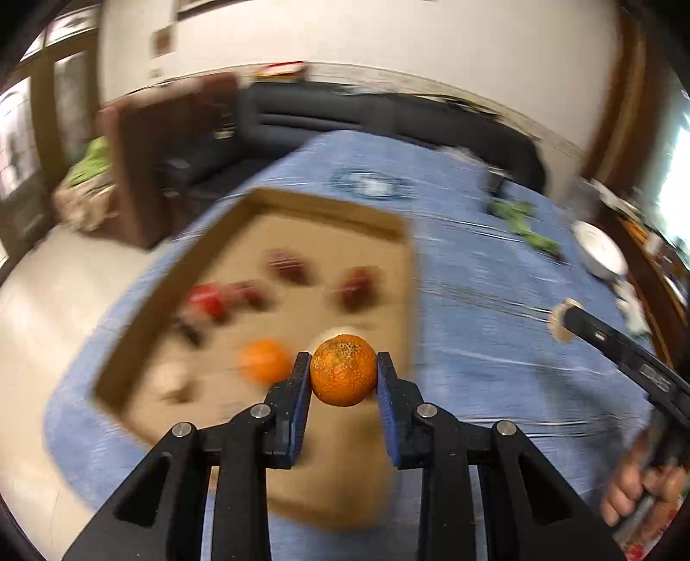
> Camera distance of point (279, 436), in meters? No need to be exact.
about 0.07 m
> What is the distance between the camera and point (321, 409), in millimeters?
about 174 mm
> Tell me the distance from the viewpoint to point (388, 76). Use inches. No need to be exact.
about 45 in
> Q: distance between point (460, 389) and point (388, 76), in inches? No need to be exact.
about 64 in
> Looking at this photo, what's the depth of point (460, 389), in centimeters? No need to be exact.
about 20 cm
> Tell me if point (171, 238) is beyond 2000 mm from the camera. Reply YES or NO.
NO
